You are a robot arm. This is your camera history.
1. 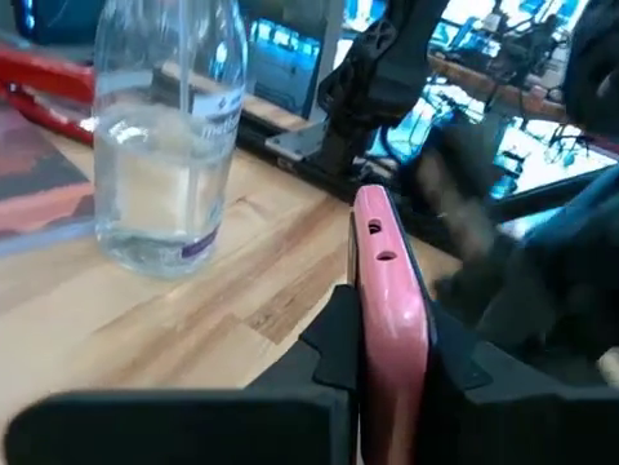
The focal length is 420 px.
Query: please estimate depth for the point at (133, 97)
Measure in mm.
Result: About 244 millimetres.
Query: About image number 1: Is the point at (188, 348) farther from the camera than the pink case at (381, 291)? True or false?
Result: True.
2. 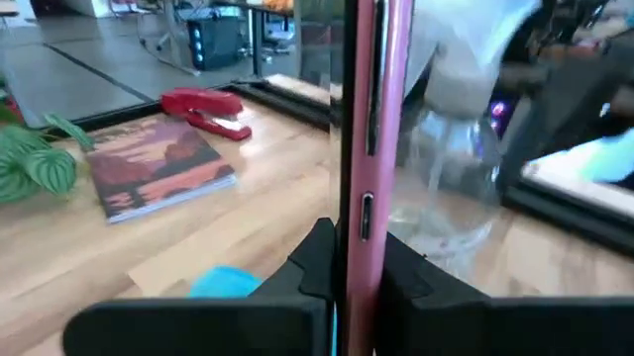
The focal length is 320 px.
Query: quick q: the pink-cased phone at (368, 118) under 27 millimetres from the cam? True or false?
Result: False.
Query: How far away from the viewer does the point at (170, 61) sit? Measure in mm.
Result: About 3703 millimetres.
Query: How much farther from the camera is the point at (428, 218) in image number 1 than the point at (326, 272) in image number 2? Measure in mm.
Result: 366 millimetres.
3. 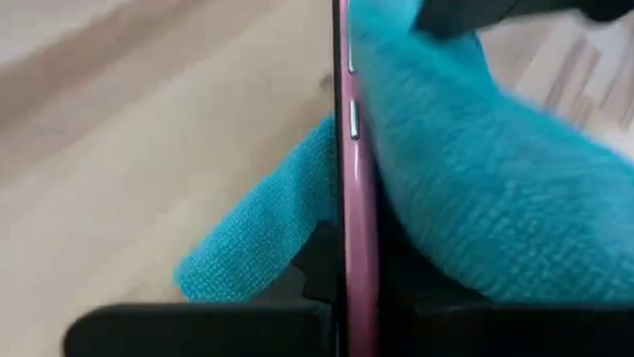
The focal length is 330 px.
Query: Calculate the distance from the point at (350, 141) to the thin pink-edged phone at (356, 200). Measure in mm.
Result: About 17 millimetres.
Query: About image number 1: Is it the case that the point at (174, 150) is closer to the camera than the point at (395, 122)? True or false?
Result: True.
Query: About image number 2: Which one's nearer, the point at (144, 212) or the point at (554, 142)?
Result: The point at (554, 142).
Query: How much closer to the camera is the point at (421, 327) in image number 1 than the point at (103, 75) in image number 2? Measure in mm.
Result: 3138 millimetres.
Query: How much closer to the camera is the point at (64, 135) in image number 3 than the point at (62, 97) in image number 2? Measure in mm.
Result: 2491 millimetres.
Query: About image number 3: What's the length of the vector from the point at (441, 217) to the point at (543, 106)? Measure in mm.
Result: About 204 millimetres.
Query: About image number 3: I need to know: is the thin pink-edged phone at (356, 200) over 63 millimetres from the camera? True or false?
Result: True.
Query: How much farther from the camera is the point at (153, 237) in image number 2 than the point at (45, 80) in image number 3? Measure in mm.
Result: 181 millimetres.
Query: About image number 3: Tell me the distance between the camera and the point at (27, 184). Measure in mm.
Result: About 144 millimetres.
